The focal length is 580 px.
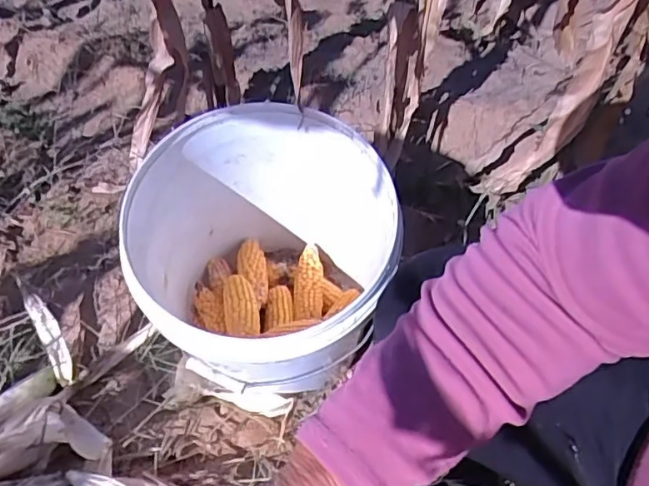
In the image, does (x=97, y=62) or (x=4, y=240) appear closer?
(x=4, y=240)

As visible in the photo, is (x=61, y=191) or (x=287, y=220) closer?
(x=287, y=220)

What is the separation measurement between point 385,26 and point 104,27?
2.747 ft

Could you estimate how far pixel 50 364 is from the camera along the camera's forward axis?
883 mm

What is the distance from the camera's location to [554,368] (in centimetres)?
34.6

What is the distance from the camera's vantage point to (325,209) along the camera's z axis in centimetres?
90.6

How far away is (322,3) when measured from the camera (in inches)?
73.73

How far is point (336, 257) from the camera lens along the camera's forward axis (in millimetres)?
990

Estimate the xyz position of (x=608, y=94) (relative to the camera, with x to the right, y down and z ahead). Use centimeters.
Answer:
(51.7, -27.1, 105.4)

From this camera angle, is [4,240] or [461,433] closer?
[461,433]

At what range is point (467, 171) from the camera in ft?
3.985

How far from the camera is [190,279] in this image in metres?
0.870

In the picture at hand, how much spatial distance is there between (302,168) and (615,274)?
0.567m

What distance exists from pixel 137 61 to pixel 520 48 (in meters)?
1.109

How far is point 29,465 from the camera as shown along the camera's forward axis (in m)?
0.735

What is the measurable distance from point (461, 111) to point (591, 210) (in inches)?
43.92

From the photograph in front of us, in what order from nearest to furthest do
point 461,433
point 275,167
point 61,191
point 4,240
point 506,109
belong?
point 461,433 → point 275,167 → point 4,240 → point 61,191 → point 506,109

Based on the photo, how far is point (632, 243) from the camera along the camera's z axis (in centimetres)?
28.1

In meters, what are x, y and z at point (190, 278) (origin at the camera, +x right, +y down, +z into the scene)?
(-0.201, 0.053, 0.867)

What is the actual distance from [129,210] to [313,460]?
0.427 meters

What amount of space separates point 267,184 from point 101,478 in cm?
43.5

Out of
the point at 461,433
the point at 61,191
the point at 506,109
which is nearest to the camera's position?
the point at 461,433

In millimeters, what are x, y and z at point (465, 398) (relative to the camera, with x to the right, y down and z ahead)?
(77, 85, 319)
